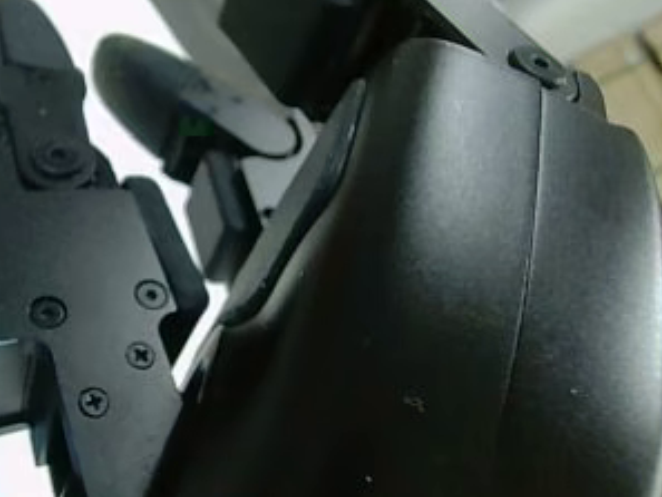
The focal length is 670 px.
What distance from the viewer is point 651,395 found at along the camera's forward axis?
0.231 ft

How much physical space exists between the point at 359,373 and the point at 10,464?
24.8 centimetres

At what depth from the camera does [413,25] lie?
98 mm

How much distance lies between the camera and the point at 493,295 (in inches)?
2.68

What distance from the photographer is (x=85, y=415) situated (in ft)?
0.225

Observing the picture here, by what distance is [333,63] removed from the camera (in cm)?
10.1

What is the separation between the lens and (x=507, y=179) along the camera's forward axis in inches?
2.96

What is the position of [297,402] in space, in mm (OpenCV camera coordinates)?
(-3, 13, 61)

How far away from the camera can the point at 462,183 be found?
7.2 centimetres

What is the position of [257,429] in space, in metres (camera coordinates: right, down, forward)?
(-0.007, 0.016, 0.061)

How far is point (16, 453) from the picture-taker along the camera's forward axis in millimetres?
263

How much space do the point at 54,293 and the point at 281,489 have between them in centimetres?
3.5

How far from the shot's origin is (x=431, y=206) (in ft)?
0.227

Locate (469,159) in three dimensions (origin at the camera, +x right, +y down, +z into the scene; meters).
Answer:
(0.014, -0.009, 0.074)

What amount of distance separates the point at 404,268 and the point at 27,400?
45 millimetres
